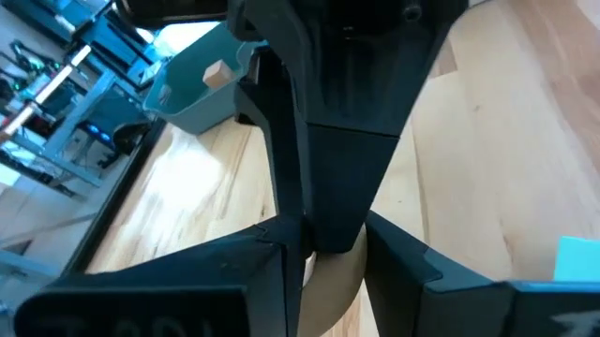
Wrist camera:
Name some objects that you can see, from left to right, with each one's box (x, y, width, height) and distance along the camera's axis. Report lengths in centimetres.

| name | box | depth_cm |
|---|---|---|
| teal plastic bin | [143, 23, 117, 112] | 49.8 |
| wooden block | [202, 60, 32, 29] | 42.2 |
| cyan sticky note | [554, 237, 46, 45] | 13.7 |

